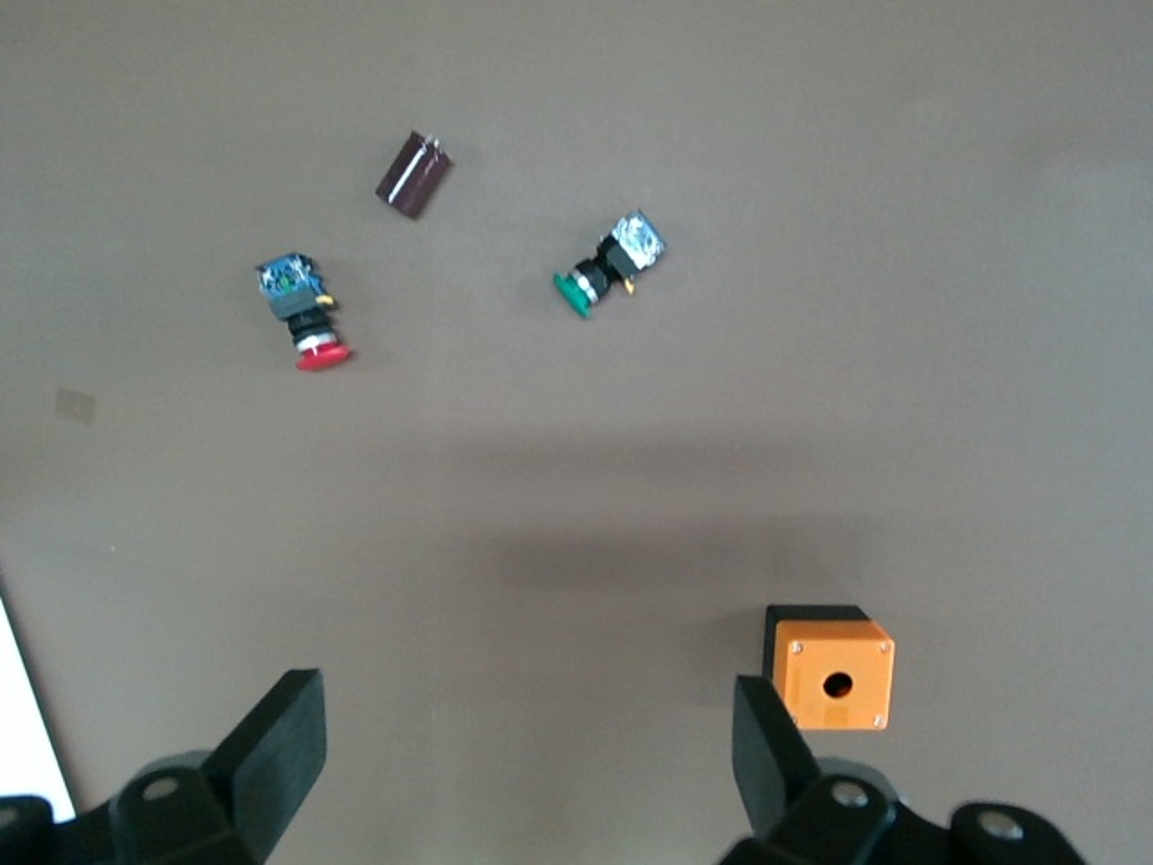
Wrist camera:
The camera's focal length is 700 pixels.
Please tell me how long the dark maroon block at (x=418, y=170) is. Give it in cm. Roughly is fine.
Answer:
About 6 centimetres.
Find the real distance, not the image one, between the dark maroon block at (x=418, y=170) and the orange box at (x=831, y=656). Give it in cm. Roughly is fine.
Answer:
About 45 centimetres.
